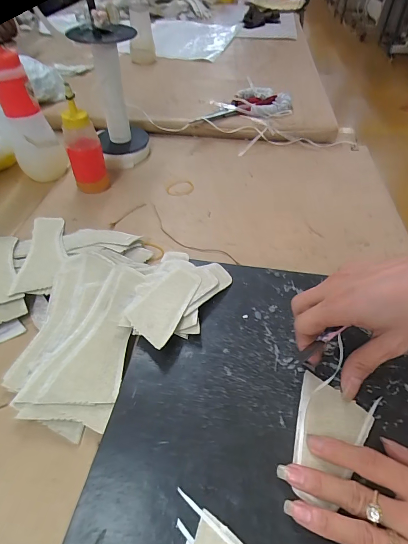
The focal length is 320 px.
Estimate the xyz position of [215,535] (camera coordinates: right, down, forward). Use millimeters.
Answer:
(7, 164, 203)

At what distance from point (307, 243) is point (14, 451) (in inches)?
14.90

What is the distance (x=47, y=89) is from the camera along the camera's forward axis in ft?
2.117

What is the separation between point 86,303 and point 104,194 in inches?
8.95

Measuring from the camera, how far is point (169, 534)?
0.206 metres

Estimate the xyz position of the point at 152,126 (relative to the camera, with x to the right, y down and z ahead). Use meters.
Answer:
(-0.098, -0.275, 0.613)

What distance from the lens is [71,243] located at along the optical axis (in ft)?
1.325

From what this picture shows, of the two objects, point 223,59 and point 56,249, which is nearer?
point 56,249

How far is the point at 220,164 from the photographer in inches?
22.17

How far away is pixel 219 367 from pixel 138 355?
0.073 metres

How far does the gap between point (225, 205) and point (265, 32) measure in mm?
1019

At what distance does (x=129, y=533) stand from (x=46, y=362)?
14.8 centimetres

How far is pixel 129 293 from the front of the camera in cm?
32.6

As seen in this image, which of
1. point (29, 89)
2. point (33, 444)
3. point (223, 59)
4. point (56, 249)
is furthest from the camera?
point (223, 59)

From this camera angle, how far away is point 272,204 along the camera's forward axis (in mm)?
475

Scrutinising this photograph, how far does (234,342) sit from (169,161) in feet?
1.274

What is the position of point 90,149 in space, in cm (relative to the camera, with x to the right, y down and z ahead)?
(-16.0, -17.3, 46.0)

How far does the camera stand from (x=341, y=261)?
0.401 meters

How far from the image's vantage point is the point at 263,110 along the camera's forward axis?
61.1 centimetres

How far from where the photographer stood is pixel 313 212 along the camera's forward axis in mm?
462

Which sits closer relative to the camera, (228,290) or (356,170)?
(228,290)

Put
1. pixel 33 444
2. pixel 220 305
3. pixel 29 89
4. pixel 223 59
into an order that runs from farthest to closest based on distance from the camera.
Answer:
1. pixel 223 59
2. pixel 29 89
3. pixel 220 305
4. pixel 33 444

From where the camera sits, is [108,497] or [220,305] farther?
[220,305]
